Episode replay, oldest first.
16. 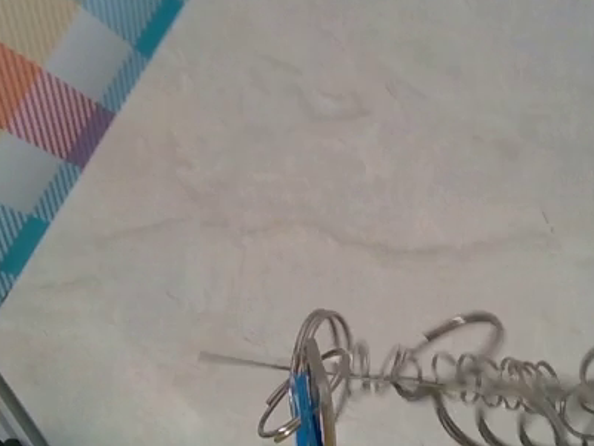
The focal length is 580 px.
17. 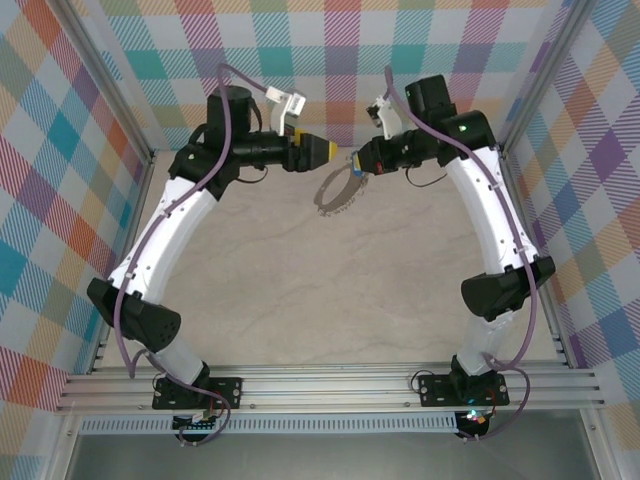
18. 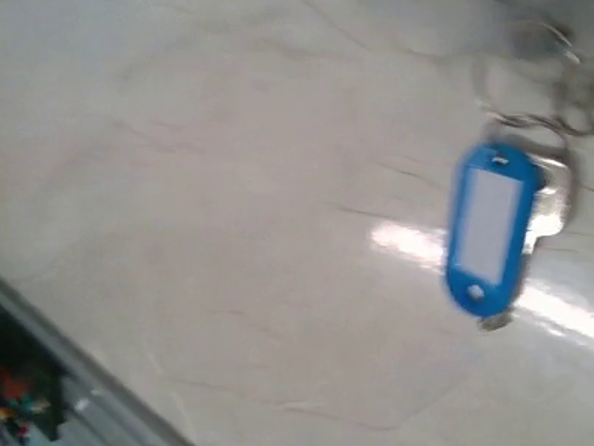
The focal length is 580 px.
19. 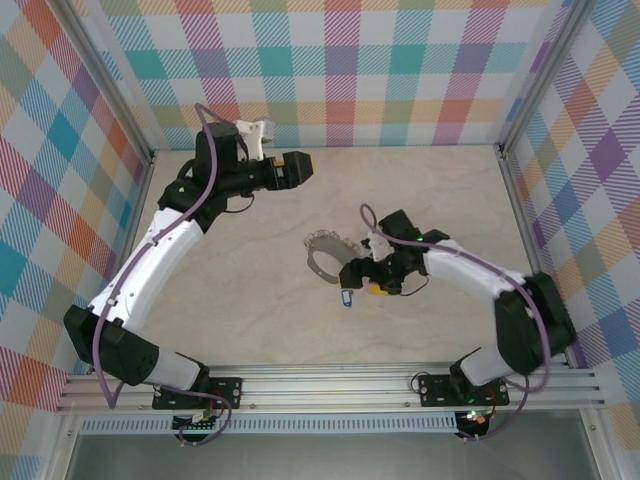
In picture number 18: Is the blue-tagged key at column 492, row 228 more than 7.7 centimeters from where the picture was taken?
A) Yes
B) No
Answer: A
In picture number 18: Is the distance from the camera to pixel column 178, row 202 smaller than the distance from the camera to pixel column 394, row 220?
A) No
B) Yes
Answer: A
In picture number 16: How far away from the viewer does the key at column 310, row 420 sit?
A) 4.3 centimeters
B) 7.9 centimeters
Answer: B
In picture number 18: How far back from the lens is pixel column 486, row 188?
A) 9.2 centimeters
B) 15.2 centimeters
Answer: B
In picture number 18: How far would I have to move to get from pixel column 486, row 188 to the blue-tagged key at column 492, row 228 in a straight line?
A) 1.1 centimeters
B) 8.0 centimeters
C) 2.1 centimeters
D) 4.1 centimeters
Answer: A
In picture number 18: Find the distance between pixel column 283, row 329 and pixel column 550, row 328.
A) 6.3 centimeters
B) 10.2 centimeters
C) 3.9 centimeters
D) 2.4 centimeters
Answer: B
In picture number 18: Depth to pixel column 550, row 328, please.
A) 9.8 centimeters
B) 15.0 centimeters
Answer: B
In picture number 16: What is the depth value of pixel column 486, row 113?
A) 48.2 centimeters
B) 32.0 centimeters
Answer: A
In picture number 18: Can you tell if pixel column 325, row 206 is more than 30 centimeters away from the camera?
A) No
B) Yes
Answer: A
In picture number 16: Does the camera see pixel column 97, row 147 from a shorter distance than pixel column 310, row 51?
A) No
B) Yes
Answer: A
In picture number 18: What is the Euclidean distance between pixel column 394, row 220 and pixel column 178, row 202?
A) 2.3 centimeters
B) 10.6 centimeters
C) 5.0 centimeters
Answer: B
